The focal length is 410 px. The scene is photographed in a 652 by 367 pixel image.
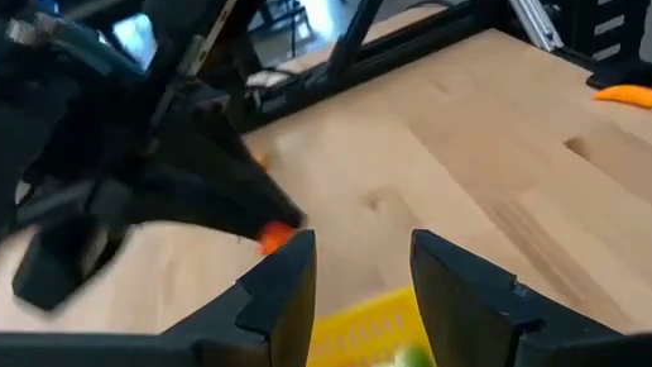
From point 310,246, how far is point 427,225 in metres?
0.248

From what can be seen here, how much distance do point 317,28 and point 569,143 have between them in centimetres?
320.8

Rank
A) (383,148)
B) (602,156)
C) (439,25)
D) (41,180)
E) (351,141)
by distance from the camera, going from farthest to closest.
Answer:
(439,25)
(351,141)
(383,148)
(602,156)
(41,180)

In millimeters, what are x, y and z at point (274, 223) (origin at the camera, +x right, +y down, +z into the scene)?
(-24, 18, 190)

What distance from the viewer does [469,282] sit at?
2.94 inches

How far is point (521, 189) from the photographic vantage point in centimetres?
32.2

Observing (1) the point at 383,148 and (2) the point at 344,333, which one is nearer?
(2) the point at 344,333

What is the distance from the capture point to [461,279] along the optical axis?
0.077 m

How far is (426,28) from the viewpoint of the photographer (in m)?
0.565

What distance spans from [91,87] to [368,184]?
265mm

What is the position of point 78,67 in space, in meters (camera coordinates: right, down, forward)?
(-0.093, -0.044, 0.154)

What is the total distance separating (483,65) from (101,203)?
44.0 cm

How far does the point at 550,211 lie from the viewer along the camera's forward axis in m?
0.297

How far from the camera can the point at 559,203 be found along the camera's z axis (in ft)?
0.985

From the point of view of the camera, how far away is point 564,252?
0.887 ft

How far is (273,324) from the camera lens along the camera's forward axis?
6.1cm

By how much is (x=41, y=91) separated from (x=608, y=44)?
69.3cm

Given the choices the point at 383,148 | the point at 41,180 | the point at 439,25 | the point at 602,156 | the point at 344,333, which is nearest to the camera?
the point at 41,180

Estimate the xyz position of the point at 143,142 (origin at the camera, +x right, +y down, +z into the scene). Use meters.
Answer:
(-0.079, -0.018, 0.177)

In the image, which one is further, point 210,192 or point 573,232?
point 573,232

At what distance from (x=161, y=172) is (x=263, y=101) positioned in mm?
375

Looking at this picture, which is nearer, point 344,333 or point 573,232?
point 344,333

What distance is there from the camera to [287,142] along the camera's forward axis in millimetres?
491
